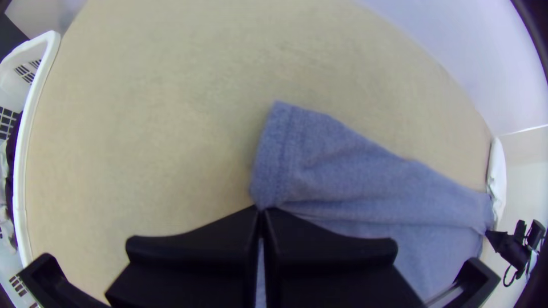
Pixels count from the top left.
measured depth of the surface at (128, 52) = 0.130 m
camera range to the surface at (123, 199) = 0.122 m
the surface at (356, 41) depth estimate = 0.172 m
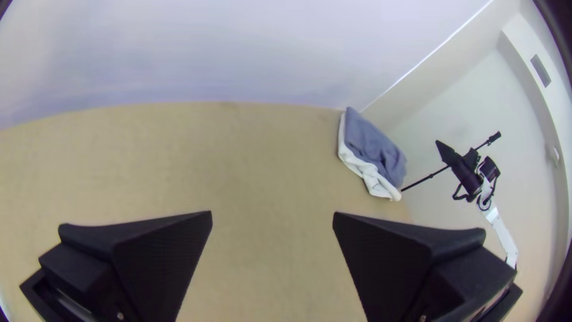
measured depth of the surface at (118, 110) = 0.305 m
camera range to the surface at (286, 198) = 0.413 m
the surface at (310, 311) depth estimate = 0.316 m
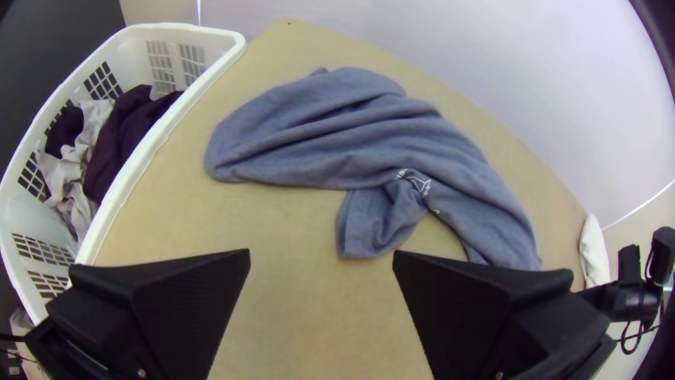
measured depth of the surface at (177, 265) = 0.062 m
camera range to the surface at (190, 15) = 0.565 m
the surface at (259, 281) depth estimate = 0.209 m
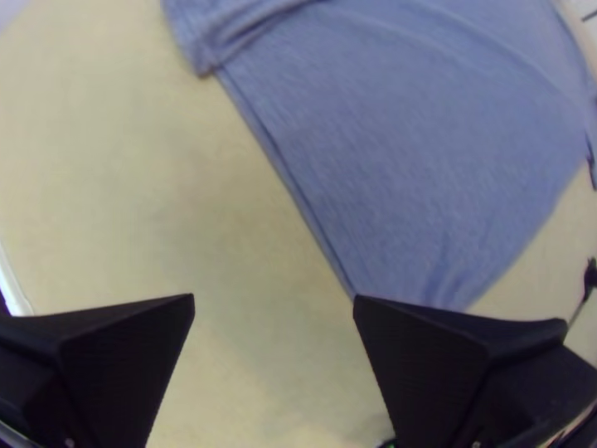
measured depth of the surface at (410, 138) = 0.207 m
camera range to the surface at (245, 118) = 0.192 m
the surface at (303, 177) depth estimate = 0.198 m
